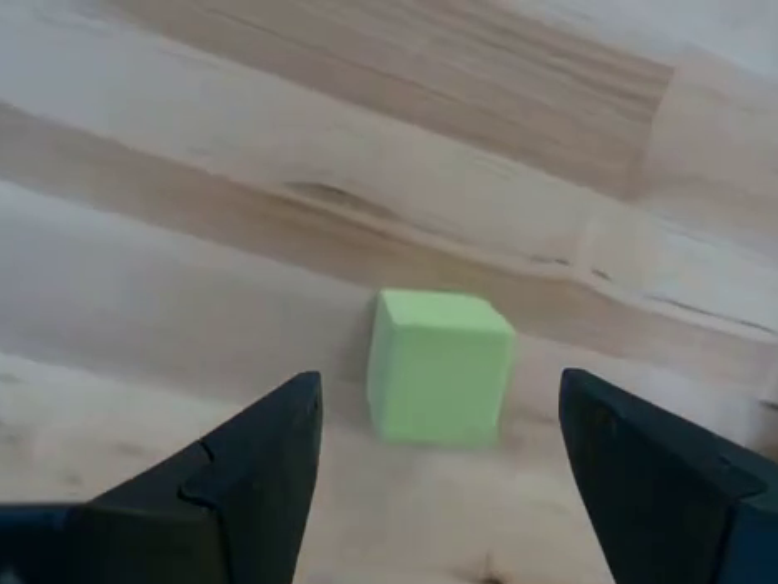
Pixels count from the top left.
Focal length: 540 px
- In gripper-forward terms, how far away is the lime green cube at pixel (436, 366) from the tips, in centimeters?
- ~2 centimeters
